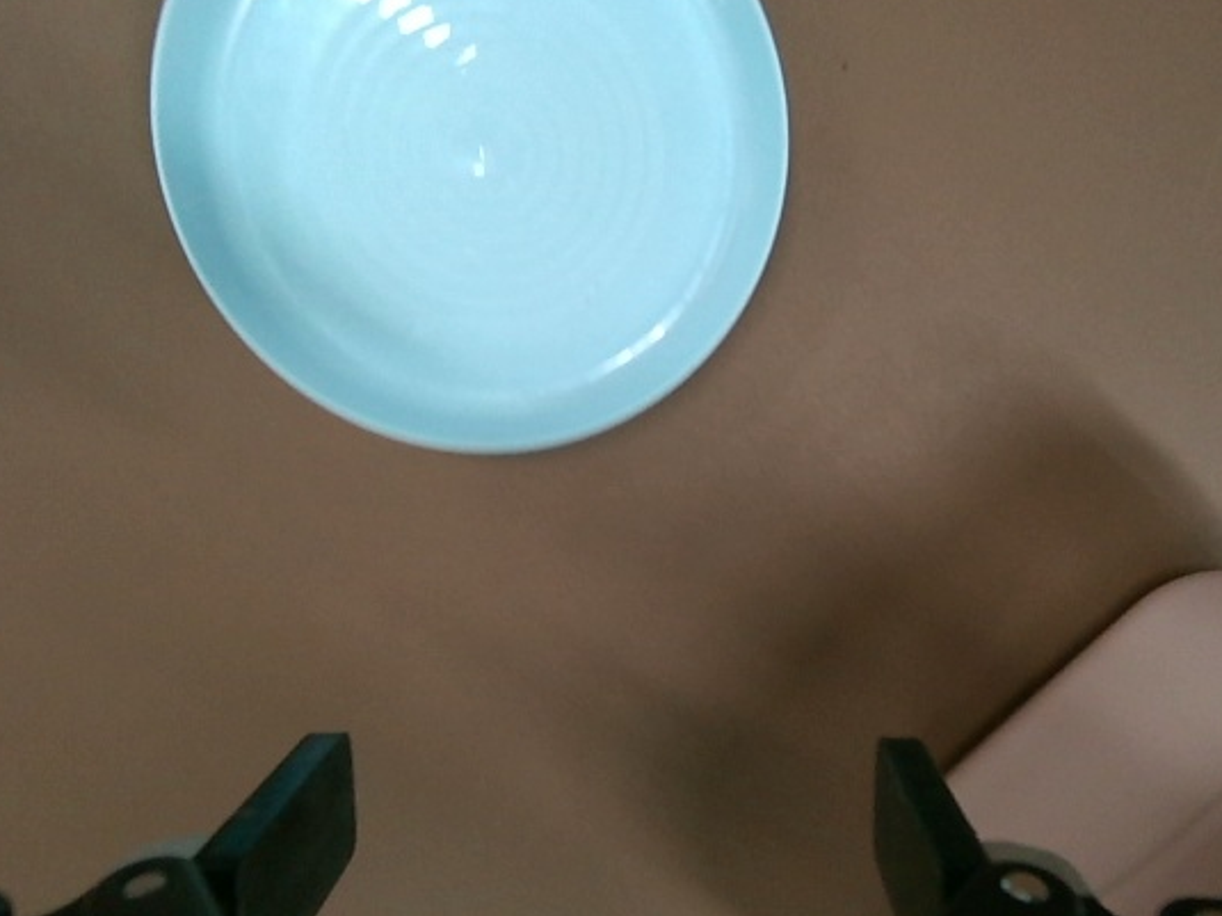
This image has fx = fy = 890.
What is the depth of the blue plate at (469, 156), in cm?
26.5
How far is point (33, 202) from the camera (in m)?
0.266
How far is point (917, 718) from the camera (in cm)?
35.7
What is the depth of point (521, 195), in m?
0.281
